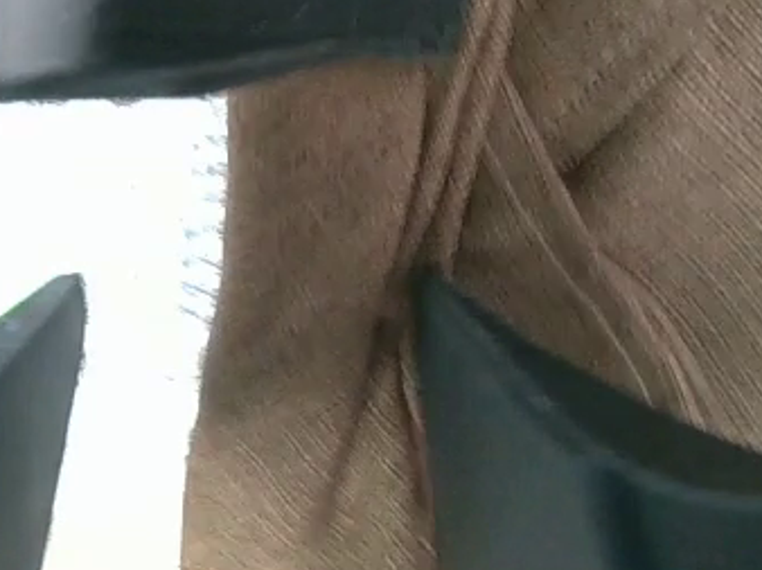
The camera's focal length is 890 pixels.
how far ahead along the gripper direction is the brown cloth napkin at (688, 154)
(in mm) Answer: Approx. 6 millimeters
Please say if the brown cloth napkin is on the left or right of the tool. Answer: Right
